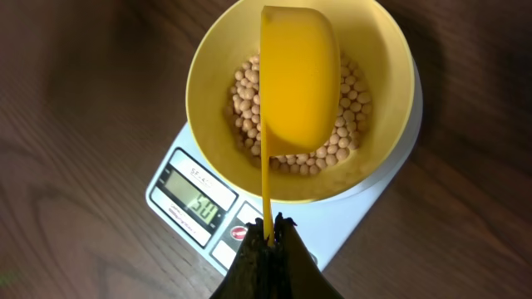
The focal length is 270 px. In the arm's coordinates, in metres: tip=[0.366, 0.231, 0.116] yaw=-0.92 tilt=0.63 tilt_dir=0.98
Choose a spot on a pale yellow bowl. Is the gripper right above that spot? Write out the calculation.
Pale yellow bowl: at (371, 40)
Where the gripper would land: (296, 219)
Error right in the image ~ 0.049 m
Error up in the image ~ 0.099 m
Image right, in the arm's axes = (cos(yaw), sin(yaw)) = (cos(-0.92), sin(-0.92)) = (0.606, -0.796)
Image up, in the arm's axes = (-sin(yaw), cos(yaw)) = (0.796, 0.606)
Move = error right * image right + error up * image up = 0.049 * (0.606, -0.796) + 0.099 * (0.796, 0.606) = (0.108, 0.021) m
Target = tip + move = (0.366, 0.231) + (0.108, 0.021) = (0.474, 0.252) m
Distance to move = sqrt(0.108**2 + 0.021**2) = 0.110 m
Lined up (within 0.02 m)? 0.110 >= 0.02, so no
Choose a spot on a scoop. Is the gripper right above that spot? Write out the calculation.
Scoop: at (300, 51)
Where the gripper would land: (296, 219)
Error right in the image ~ 0.015 m
Error up in the image ~ 0.073 m
Image right, in the arm's axes = (cos(yaw), sin(yaw)) = (cos(-0.92), sin(-0.92)) = (0.606, -0.796)
Image up, in the arm's axes = (-sin(yaw), cos(yaw)) = (0.796, 0.606)
Move = error right * image right + error up * image up = 0.015 * (0.606, -0.796) + 0.073 * (0.796, 0.606) = (0.067, 0.032) m
Target = tip + move = (0.366, 0.231) + (0.067, 0.032) = (0.433, 0.263) m
Distance to move = sqrt(0.067**2 + 0.032**2) = 0.074 m
Lined up (within 0.02 m)? 0.074 >= 0.02, so no
